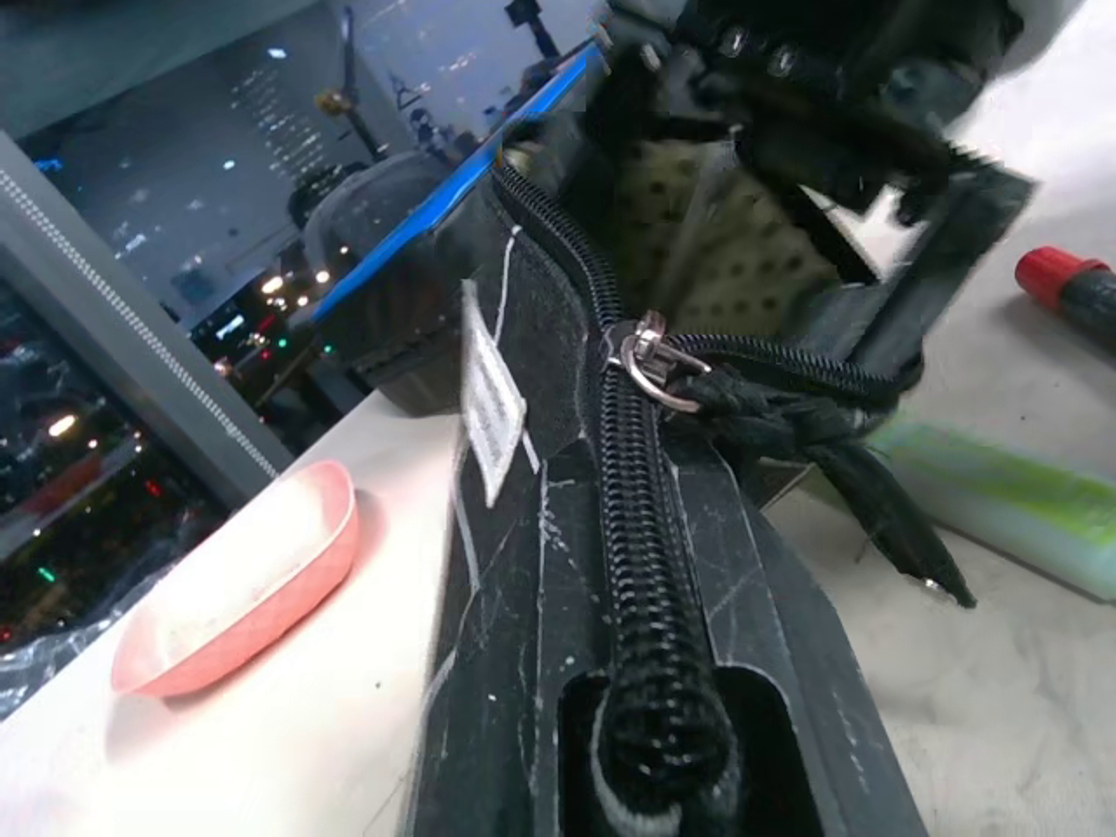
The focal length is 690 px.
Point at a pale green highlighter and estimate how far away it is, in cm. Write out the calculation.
Location: (1001, 497)
Opposite edges: (981, 543), (1022, 454)
Size in pixels = sqrt((1022 - 981)^2 + (543 - 454)^2) = 98 px
Physical size: about 2.5 cm
Distance = focal length * physical size / size in pixels = 690 * 2.5 / 98 = 17.6 cm
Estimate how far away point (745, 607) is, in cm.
6.3
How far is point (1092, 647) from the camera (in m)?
0.136
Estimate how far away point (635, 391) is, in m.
0.081
